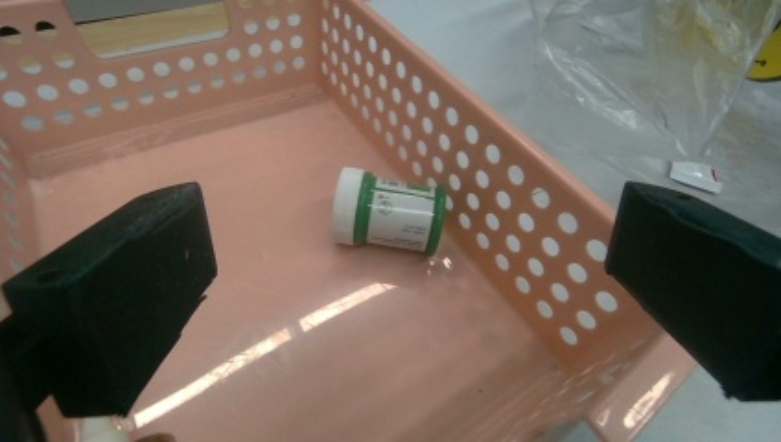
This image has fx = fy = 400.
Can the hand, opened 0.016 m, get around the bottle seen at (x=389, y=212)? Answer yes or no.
no
